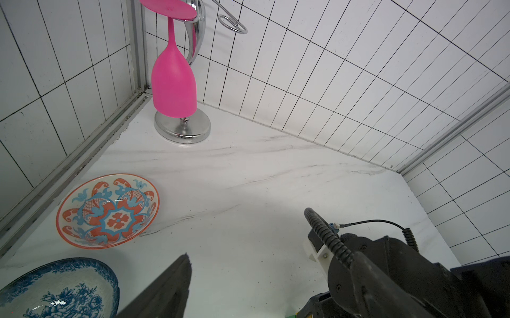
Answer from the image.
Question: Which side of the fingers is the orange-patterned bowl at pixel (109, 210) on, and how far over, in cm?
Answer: Left by 26.8 cm.

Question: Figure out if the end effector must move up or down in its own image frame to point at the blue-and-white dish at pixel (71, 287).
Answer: Down.

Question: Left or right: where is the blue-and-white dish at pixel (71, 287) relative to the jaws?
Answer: Left.

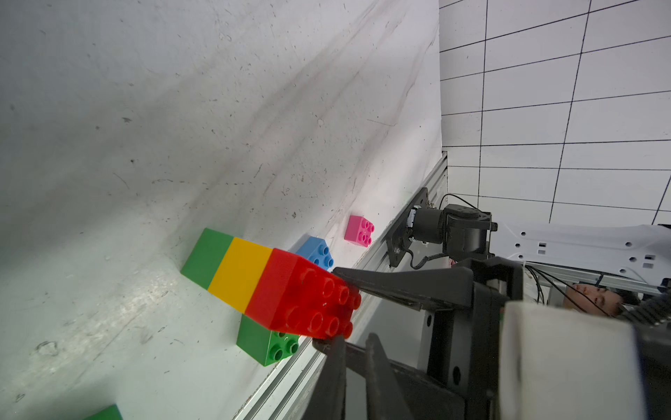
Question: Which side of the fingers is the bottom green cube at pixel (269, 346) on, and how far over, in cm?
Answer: Left by 5.8 cm.

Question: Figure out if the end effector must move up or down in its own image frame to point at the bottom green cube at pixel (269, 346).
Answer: Down.

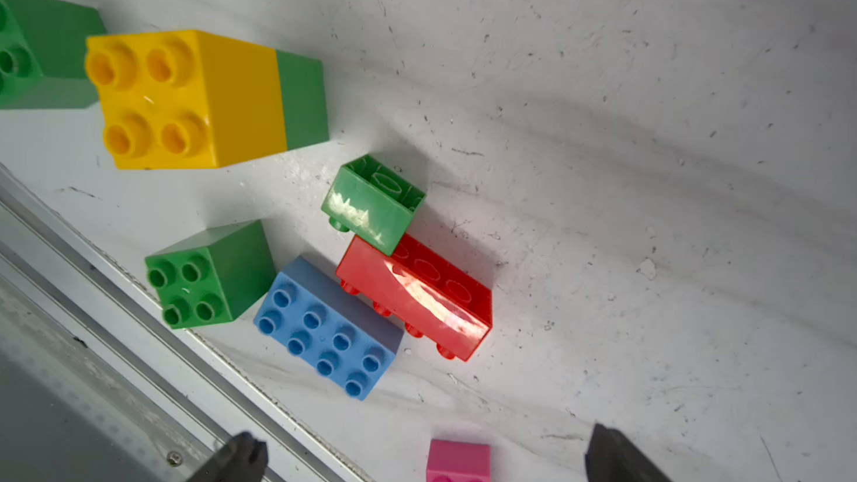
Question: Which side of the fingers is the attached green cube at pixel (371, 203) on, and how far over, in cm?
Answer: Left by 2.1 cm.

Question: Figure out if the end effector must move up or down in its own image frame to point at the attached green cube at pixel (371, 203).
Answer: Up.

